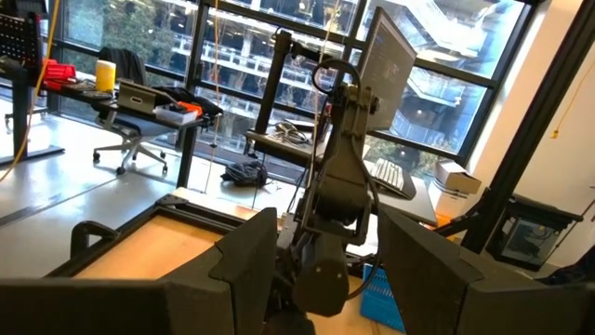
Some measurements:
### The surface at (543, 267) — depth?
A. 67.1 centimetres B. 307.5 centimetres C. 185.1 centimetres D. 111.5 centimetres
B.

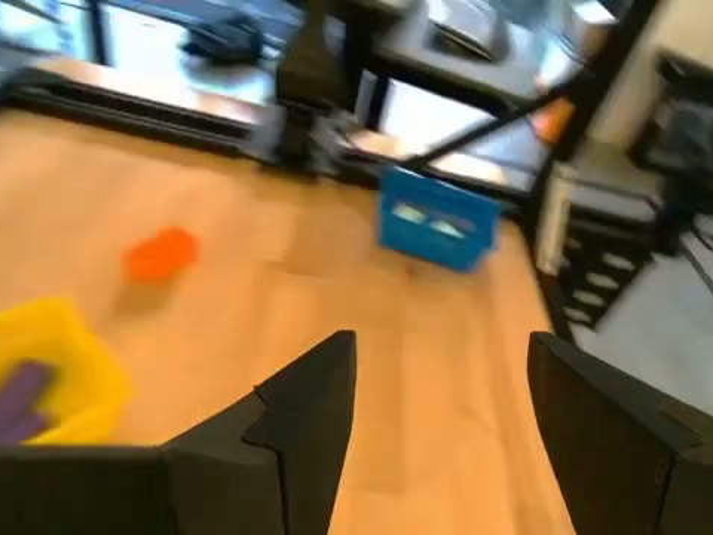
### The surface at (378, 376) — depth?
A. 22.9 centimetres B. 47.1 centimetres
B.

